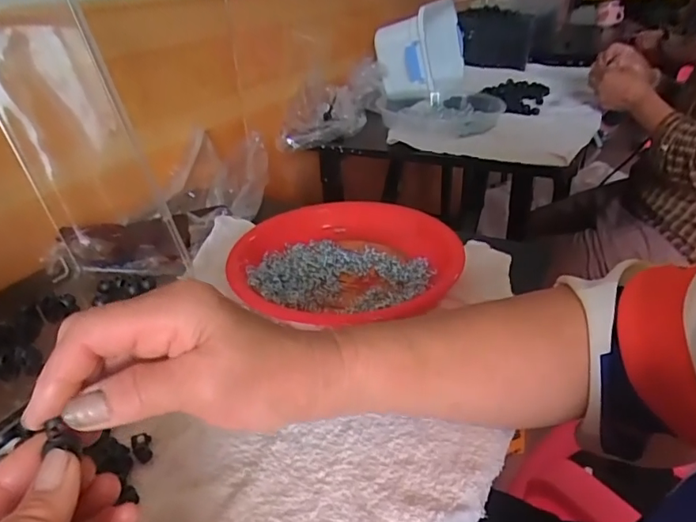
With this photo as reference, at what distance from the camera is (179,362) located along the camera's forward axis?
22.4 cm

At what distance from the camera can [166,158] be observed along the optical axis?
723 mm

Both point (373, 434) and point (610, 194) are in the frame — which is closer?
point (373, 434)

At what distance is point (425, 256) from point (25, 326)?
1.226 ft

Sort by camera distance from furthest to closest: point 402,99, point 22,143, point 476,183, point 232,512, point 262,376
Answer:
1. point 402,99
2. point 476,183
3. point 22,143
4. point 232,512
5. point 262,376

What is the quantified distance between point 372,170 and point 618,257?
47.3 centimetres

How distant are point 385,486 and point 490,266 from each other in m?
0.279

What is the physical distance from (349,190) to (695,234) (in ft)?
2.021

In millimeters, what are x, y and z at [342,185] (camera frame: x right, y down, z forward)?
(-10, -149, 1009)

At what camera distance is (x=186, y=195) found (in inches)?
25.88

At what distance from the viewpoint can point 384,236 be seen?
1.897 feet

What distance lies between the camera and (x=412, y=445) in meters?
0.333

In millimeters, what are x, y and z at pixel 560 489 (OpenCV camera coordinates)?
(244, 263, 589)

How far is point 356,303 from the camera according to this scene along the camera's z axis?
46.5cm

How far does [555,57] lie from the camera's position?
6.251 feet

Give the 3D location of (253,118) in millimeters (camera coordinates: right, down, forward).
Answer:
(-214, -323, 1160)

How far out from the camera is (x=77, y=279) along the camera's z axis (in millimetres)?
526

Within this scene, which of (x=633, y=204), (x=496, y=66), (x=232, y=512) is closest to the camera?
(x=232, y=512)

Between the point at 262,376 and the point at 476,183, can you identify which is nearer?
the point at 262,376

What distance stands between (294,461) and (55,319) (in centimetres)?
30.2

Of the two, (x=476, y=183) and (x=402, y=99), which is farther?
(x=402, y=99)

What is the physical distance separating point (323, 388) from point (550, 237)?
32.88 inches

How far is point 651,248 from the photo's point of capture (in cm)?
90.9
